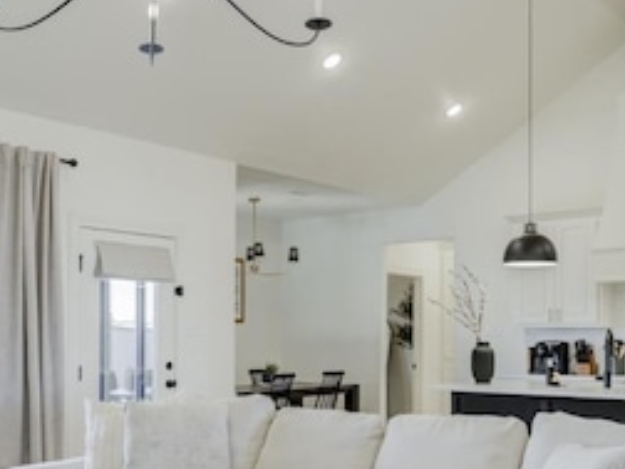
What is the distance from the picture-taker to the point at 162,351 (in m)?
6.32

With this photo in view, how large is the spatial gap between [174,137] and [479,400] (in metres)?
2.90

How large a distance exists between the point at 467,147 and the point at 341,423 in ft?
16.9

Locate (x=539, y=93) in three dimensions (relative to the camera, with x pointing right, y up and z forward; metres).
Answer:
(2.02, 1.24, 8.15)

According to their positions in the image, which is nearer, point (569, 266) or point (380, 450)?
point (380, 450)

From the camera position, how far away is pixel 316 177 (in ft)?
25.4

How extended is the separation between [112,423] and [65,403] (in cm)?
163

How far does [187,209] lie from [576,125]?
3.79 metres

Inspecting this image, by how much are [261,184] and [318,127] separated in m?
1.41

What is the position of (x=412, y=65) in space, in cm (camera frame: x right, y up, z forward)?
(74, 124, 674)

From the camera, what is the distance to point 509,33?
7039 mm

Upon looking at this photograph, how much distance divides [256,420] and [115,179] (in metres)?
2.65

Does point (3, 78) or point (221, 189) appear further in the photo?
point (221, 189)

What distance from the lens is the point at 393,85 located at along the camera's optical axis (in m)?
6.89

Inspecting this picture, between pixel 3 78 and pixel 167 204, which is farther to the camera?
pixel 167 204

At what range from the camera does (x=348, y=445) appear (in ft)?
12.0

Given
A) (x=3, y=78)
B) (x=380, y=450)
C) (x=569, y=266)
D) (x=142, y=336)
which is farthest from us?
(x=569, y=266)

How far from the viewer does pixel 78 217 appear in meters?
5.77

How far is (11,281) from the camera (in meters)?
5.15

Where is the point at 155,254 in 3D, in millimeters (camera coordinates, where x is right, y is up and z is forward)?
(-1165, -151, 6277)

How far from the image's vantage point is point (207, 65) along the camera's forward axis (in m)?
5.73

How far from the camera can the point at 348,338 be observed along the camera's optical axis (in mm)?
9981

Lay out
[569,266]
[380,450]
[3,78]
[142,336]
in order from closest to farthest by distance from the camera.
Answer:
1. [380,450]
2. [3,78]
3. [142,336]
4. [569,266]
